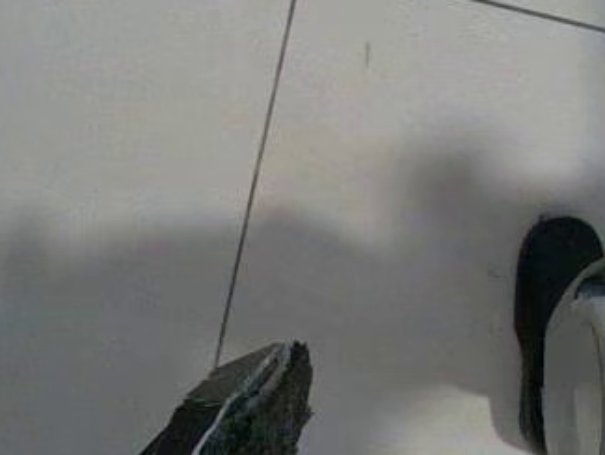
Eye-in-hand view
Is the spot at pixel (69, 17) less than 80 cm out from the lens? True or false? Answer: true
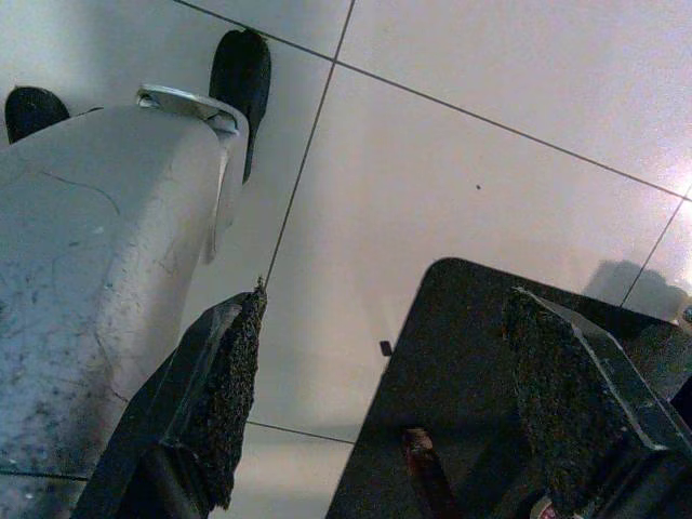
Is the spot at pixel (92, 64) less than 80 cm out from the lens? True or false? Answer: true
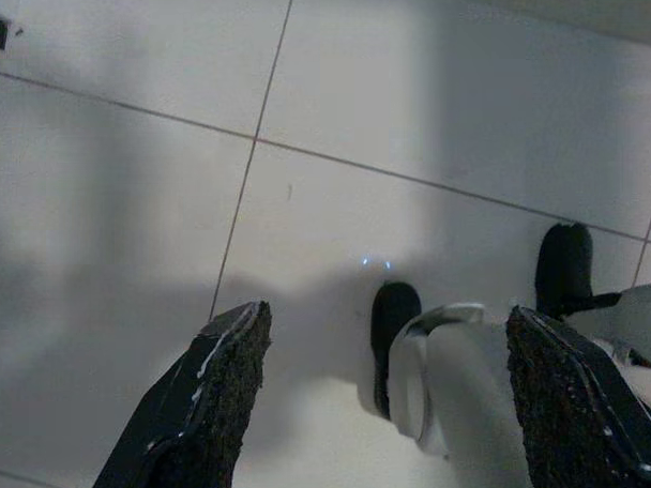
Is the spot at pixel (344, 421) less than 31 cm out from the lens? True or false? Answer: false
